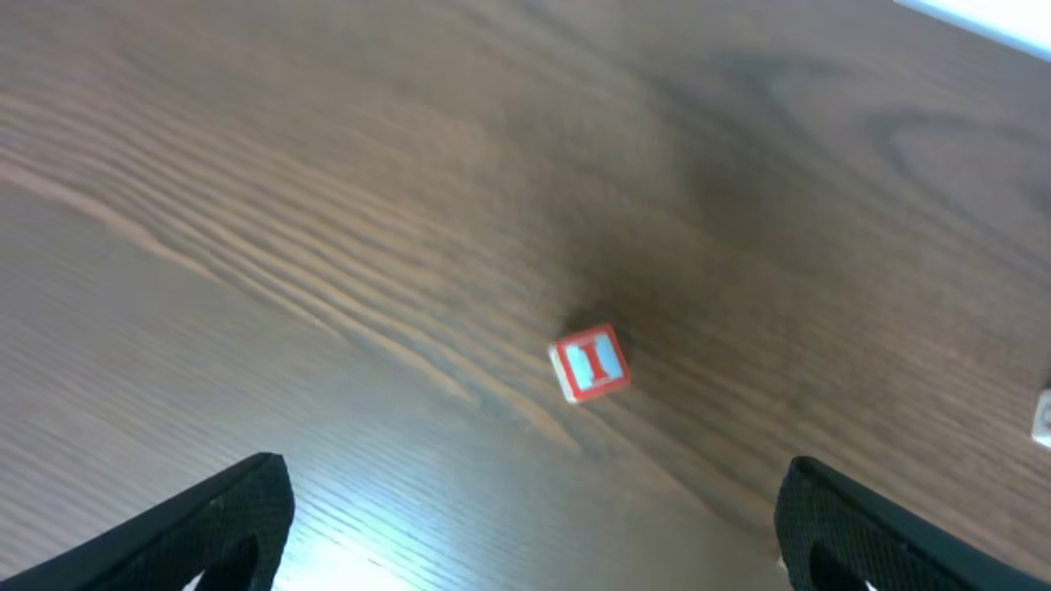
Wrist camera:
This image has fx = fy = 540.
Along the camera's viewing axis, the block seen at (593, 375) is 25.3 centimeters out.
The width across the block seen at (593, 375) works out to 3.3 centimeters.
